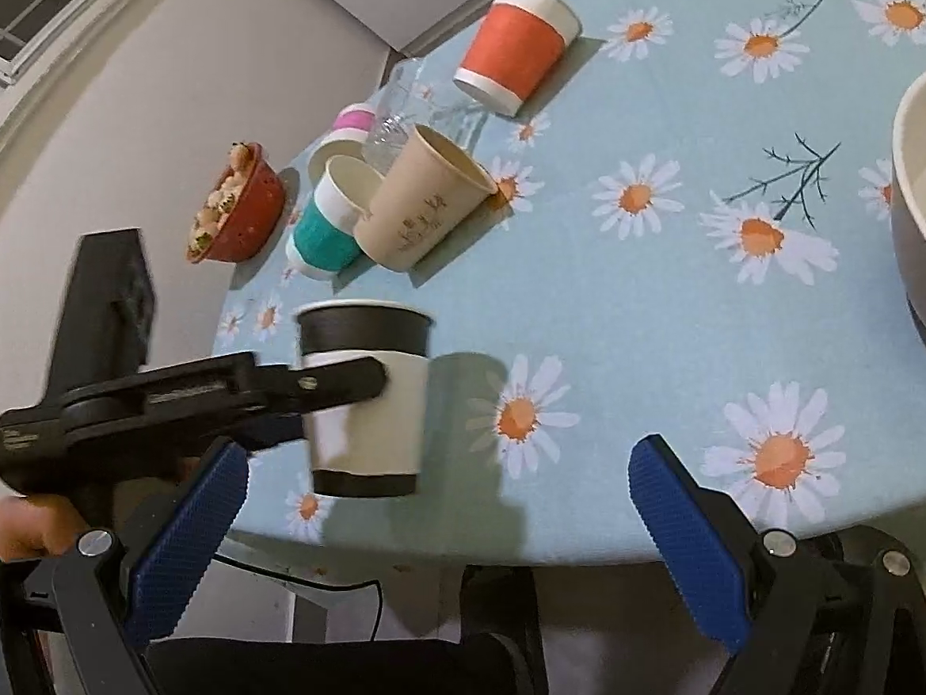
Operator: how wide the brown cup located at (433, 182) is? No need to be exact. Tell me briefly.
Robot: It's about 2 inches across.
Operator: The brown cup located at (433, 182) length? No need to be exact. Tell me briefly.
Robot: 4 inches.
